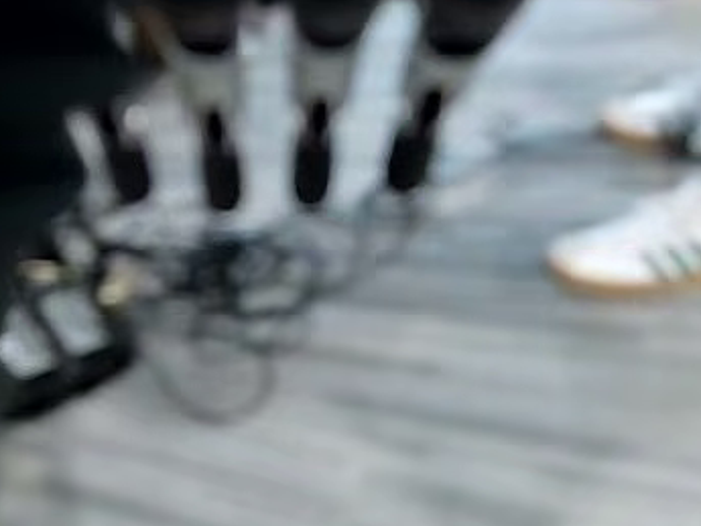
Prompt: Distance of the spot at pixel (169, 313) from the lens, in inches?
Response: 39.2 inches

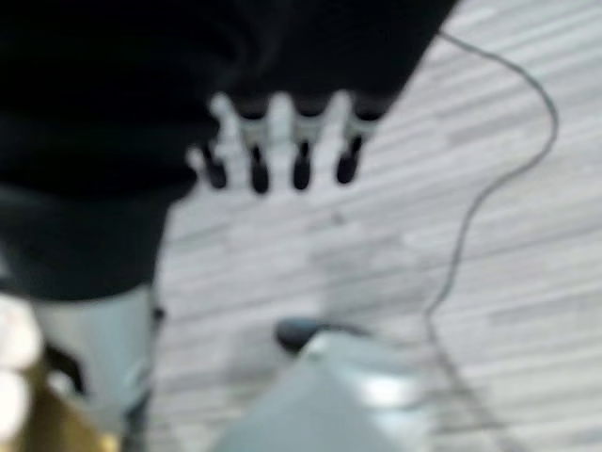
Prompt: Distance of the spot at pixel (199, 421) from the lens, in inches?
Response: 23.4 inches

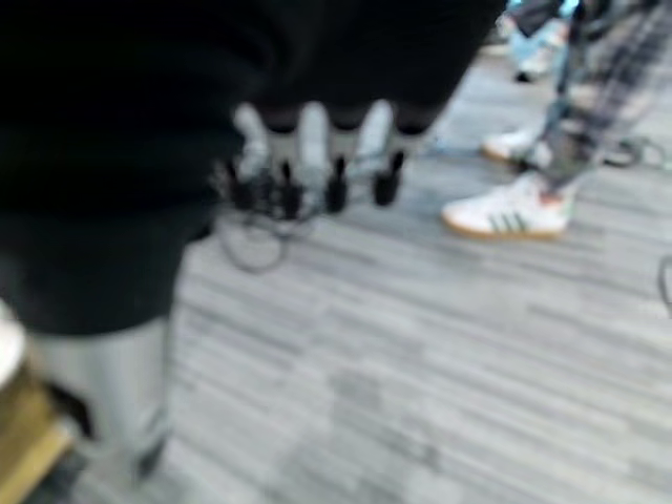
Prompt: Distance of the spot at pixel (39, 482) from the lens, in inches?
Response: 19.9 inches

